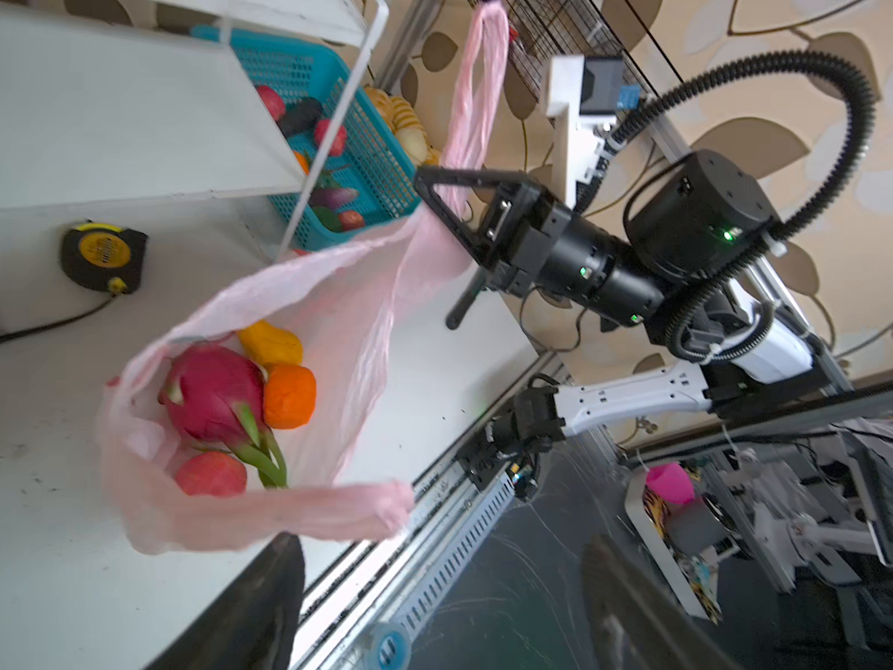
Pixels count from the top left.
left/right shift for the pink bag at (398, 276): 33 mm to the left
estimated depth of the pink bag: 296 mm
